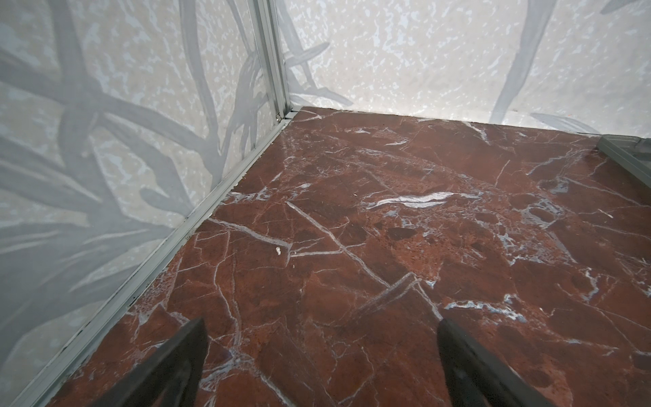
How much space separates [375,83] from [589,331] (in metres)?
0.39

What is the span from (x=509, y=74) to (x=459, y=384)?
1.364 ft

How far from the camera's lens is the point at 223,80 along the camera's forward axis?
35.1 cm

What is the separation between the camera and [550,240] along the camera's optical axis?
0.21 m

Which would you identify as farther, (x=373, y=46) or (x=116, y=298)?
(x=373, y=46)

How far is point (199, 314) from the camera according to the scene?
0.19 meters

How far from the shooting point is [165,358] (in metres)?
0.07

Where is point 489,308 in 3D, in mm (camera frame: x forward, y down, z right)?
(175, 76, 127)

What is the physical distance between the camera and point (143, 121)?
10.13 inches

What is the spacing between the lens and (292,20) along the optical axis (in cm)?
38.9

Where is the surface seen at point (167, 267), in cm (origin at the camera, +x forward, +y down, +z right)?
(21.8, 5.8, -14.9)

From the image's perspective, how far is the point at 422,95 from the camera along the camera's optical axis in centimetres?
39.4

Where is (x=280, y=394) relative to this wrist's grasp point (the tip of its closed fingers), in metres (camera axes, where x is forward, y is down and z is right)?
(0.054, 0.066, -0.027)

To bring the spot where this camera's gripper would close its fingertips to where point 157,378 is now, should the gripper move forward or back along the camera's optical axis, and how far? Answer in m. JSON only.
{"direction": "back", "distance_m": 0.026}

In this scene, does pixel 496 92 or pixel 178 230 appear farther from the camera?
pixel 496 92

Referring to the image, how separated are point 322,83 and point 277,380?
16.99 inches

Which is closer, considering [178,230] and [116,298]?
[116,298]

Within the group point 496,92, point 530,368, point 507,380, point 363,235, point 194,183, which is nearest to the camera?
point 507,380

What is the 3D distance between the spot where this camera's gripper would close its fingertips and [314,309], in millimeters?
94

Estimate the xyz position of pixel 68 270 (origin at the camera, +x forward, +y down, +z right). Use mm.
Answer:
(218, 61, -244)

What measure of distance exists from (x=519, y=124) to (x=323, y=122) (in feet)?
1.05

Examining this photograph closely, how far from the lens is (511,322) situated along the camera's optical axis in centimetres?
16.7

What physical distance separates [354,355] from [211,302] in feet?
0.40

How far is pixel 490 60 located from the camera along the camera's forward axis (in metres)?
0.34

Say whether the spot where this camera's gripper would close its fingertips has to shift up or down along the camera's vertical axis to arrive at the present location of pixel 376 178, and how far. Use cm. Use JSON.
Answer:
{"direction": "up", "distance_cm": 7.9}

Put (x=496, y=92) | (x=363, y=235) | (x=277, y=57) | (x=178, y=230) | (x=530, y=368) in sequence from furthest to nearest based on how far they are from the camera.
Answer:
(x=277, y=57)
(x=496, y=92)
(x=178, y=230)
(x=363, y=235)
(x=530, y=368)
